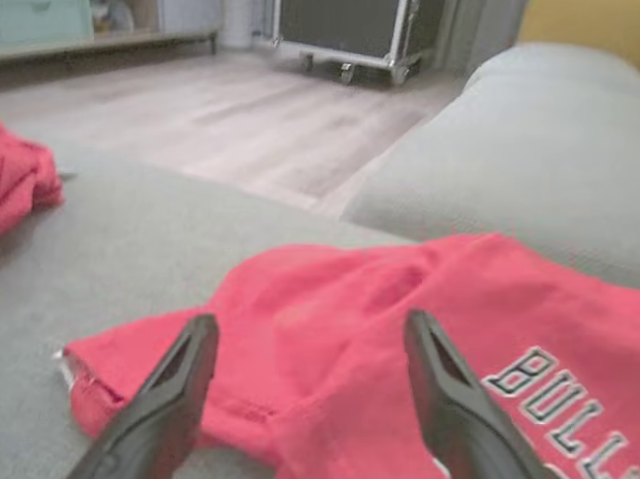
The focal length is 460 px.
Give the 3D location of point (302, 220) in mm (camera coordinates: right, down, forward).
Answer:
(-15, -15, 381)

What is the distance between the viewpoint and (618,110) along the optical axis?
3.324ft

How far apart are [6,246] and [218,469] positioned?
0.223 meters

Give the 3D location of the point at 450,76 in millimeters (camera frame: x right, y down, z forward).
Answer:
(854, -1063, 3174)

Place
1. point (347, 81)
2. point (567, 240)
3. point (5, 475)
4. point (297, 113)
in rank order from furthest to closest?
point (347, 81), point (297, 113), point (567, 240), point (5, 475)

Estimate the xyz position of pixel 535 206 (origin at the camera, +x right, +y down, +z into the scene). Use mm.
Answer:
(245, -37, 537)

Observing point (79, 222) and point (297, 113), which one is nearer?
point (79, 222)

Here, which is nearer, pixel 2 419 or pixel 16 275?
pixel 2 419

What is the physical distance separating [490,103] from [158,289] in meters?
0.864

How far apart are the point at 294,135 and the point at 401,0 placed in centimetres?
105.7

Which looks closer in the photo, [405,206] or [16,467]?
[16,467]

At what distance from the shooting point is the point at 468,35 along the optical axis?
128.96 inches

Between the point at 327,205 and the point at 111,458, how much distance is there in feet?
4.058

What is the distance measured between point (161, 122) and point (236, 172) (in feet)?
1.775

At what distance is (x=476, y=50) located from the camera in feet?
10.763

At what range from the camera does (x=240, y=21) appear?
313.1 cm

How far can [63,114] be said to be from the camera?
1.730 metres

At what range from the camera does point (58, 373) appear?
205 millimetres

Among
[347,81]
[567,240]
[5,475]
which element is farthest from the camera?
[347,81]

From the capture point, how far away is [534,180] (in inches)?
22.98

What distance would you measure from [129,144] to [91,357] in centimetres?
148.3

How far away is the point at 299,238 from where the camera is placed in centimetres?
35.2

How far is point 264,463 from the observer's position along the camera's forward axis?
0.575 feet
